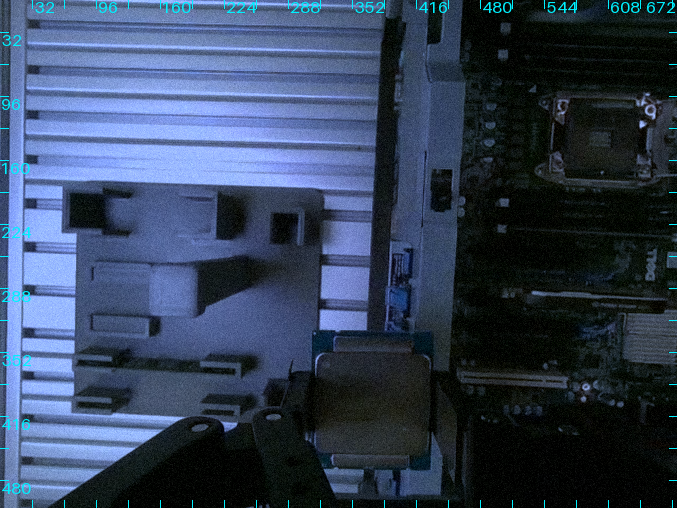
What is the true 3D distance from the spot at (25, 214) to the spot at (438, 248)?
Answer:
Measured point to point, the spot at (25, 214) and the spot at (438, 248) are 38.2cm apart.
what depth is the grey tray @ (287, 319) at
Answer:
The distance between the lens and the grey tray @ (287, 319) is 36.9cm.
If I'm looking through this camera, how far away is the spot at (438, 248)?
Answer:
The camera depth at the spot at (438, 248) is 19.5cm.
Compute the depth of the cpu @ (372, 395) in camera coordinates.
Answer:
The distance from the camera to the cpu @ (372, 395) comes out to 15.5cm.
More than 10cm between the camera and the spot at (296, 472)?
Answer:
No
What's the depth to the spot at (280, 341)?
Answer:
The spot at (280, 341) is at a depth of 37.0cm.
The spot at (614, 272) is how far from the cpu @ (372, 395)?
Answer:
The actual distance between the cpu @ (372, 395) and the spot at (614, 272) is close to 28.8cm.
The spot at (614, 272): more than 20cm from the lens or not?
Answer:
Yes
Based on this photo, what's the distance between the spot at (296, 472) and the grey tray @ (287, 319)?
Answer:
Going straight from the spot at (296, 472) to the grey tray @ (287, 319) covers 28.6cm.
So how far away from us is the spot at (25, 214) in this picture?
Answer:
The spot at (25, 214) sits 37.8cm from the camera.
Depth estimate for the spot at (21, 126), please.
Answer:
The spot at (21, 126) has a depth from the camera of 37.4cm.
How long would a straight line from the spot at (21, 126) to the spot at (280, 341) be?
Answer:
The spot at (21, 126) and the spot at (280, 341) are 30.4cm apart.
